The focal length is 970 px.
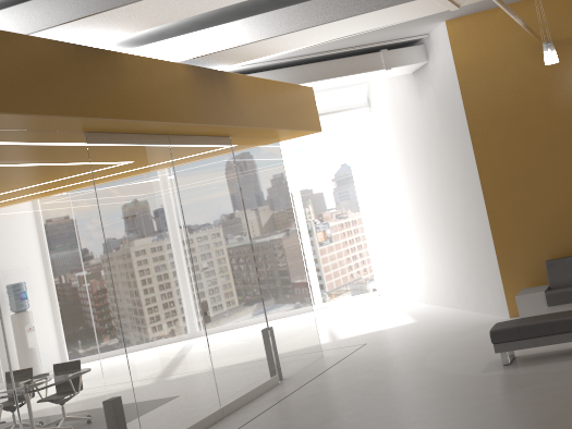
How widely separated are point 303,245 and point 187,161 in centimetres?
1058

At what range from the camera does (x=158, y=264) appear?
34.3ft

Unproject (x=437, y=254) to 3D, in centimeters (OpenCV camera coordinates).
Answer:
(268, 70, 1706)

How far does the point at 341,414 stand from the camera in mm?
9929

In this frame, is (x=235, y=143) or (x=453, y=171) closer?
(x=235, y=143)

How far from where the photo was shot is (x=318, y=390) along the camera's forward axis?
11.6 m

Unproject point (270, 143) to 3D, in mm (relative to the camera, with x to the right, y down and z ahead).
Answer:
(-219, -1041, 14054)

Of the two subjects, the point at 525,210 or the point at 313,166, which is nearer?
the point at 525,210

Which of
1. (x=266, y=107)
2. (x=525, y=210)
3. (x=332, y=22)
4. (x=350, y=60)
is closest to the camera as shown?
(x=332, y=22)

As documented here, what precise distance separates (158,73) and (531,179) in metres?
6.24

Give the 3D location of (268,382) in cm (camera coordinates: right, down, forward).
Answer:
(-21, 212, 1244)

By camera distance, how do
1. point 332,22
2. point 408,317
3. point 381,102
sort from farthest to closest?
1. point 381,102
2. point 408,317
3. point 332,22

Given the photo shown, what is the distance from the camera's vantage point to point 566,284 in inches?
524

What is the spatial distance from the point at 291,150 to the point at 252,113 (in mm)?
9677

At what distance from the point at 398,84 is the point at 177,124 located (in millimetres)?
7664

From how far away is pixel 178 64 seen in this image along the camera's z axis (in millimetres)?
10635

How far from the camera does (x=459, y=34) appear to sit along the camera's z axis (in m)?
14.1

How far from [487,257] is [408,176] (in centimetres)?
367

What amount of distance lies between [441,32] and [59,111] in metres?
7.68

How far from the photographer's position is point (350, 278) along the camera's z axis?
72.4 feet

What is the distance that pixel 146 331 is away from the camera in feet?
32.8

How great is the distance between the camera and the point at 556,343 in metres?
10.4

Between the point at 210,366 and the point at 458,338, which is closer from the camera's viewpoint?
the point at 210,366
